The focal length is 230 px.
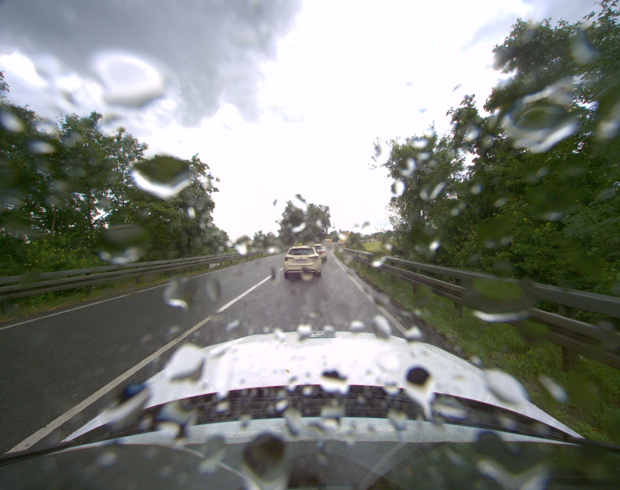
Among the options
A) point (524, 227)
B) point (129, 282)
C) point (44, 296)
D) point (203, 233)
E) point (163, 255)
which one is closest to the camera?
point (524, 227)

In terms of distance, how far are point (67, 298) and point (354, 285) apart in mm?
9036

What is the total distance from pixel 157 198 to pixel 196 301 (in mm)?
11332

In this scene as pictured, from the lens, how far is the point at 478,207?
26.1ft

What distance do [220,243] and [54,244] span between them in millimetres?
46829

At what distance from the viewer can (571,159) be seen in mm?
5476

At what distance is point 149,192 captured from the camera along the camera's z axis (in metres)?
16.5

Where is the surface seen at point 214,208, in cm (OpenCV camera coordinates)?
(-850, -291, 1973)

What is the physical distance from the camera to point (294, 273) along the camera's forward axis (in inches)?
402

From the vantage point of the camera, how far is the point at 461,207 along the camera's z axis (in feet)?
28.3

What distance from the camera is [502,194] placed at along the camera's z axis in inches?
278

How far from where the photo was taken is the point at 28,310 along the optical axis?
18.9 ft

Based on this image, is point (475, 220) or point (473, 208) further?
point (473, 208)

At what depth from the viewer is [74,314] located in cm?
542

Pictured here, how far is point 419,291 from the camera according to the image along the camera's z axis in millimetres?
6899

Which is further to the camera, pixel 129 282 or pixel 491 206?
pixel 129 282

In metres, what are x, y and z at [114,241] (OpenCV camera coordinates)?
(-11.26, -0.11, 13.08)

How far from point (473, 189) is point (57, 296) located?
47.9 ft

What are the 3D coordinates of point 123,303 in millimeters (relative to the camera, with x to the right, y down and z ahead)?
(-5212, 1611, 6318)

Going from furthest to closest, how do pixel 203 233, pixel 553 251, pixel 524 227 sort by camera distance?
pixel 203 233
pixel 524 227
pixel 553 251

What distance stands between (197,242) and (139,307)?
659 inches

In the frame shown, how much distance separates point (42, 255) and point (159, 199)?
750 cm
